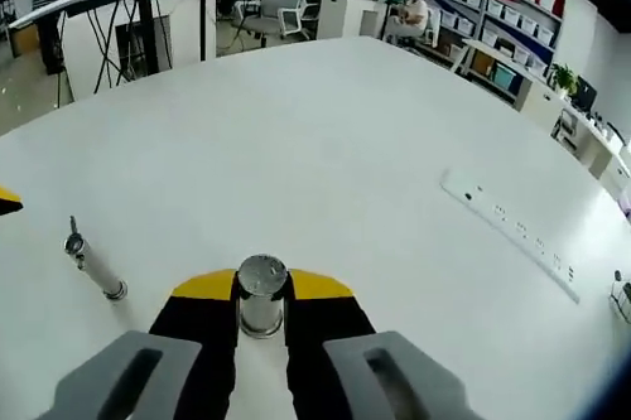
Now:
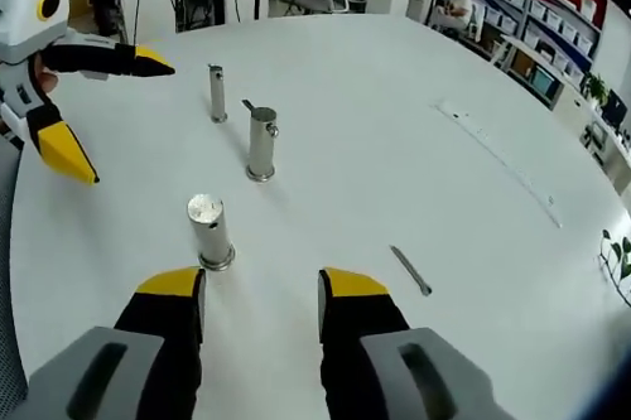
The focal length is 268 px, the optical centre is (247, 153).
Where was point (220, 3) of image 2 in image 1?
[150, 40]
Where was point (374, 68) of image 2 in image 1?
[350, 132]
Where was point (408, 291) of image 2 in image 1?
out of view
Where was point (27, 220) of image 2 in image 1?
out of view
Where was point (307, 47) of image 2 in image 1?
[253, 106]
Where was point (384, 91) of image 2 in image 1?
[371, 177]
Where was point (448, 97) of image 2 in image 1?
[450, 160]
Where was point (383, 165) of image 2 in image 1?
hidden
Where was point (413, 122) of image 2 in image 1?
[418, 233]
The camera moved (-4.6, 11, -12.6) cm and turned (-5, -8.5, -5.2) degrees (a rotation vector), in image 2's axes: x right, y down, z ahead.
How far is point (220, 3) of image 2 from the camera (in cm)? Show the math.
Same point in image 1: (150, 40)
Lens distortion: too large to triangulate
Depth by eye ≈ 76.3 cm
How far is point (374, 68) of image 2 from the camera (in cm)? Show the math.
Same point in image 1: (350, 132)
Lens distortion: too large to triangulate
Depth by eye ≈ 41.5 cm
